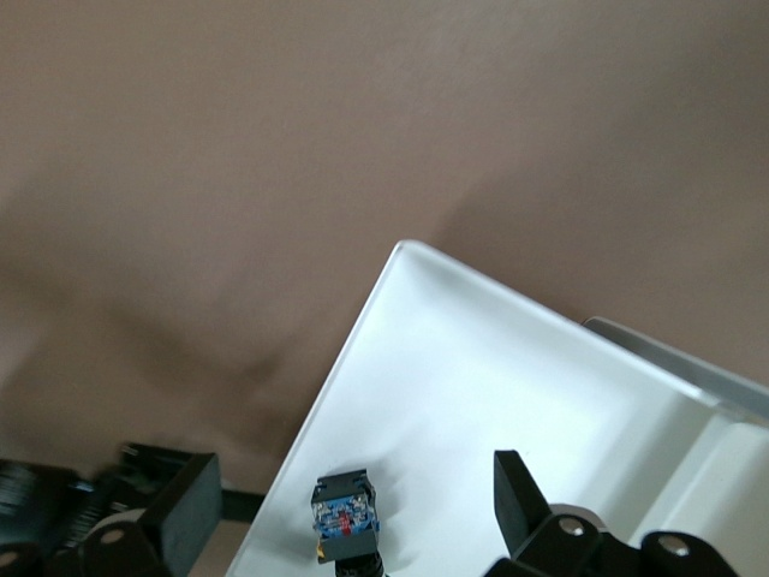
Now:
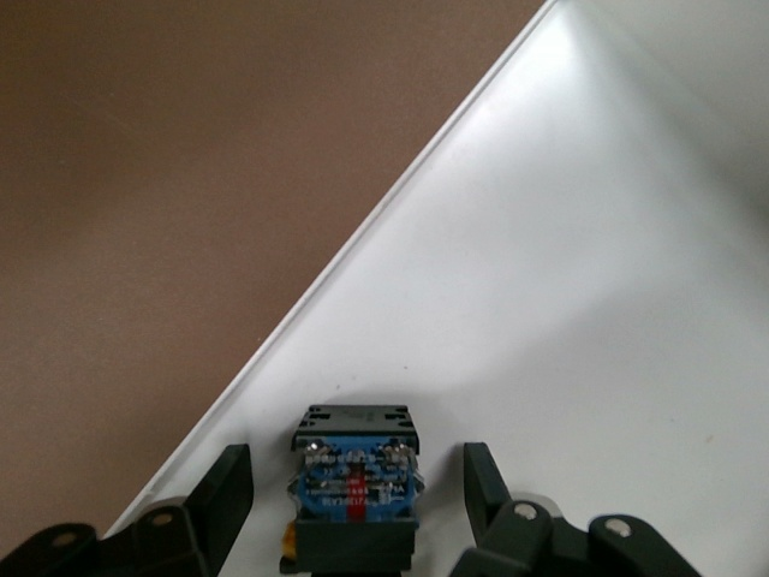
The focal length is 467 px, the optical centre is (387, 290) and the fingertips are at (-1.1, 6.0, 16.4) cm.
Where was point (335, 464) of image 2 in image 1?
[331, 513]
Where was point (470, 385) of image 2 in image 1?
[395, 455]
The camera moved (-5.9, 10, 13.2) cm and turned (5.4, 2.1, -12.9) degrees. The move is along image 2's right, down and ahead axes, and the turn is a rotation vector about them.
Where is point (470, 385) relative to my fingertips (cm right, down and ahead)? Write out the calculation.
Match in image 1: (395, 455)
Lens distortion: small
With the camera's turn undone = (395, 455) rotated by (-5.4, -2.1, 12.9) degrees = (334, 502)
Disparity in x = 334 - 470 = -136 px
Pixels from centre = 334 - 387 = -53 px
Depth = (focal length · move right - pixels from centre · move ahead) / disparity = (467 · (-5.9) - (-53) · 13.2) / (-136) = (-2755.3 - (-699.6)) / (-136) = -2055.7 / (-136) = 15.1 cm
Right of the camera = (x - centre x) · depth / focal length = (470 - 387) · 15.1 / 467 = 2.7 cm
Down from the camera = (y - centre y) · depth / focal length = (385 - 290) · 15.1 / 467 = 3.1 cm
Offset = (right, down, depth) - fingertips = (2.7, 3.1, 15.1) - (-1.1, 6.0, 16.4) = (3.8, -2.9, -1.3) cm
Is that point where the fingertips would close? no
